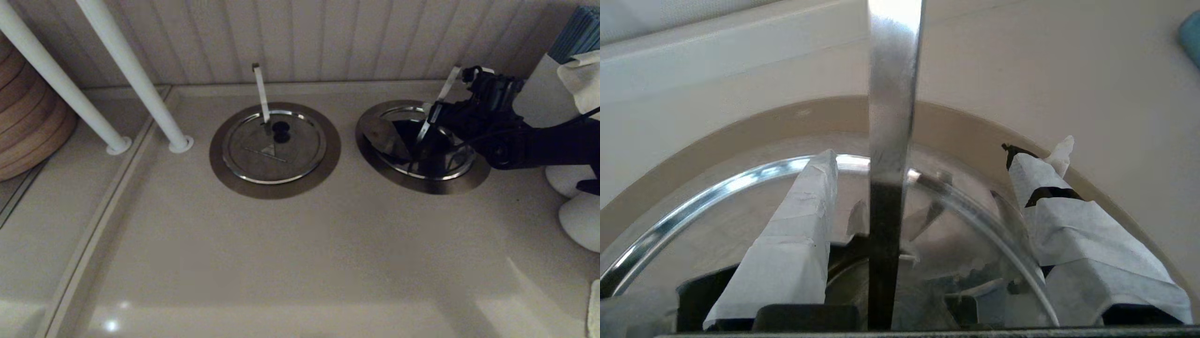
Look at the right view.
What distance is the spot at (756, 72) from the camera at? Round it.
0.21 m from the camera.
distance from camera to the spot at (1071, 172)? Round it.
That's 0.15 m.
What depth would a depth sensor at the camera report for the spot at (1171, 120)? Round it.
Roughly 0.16 m.
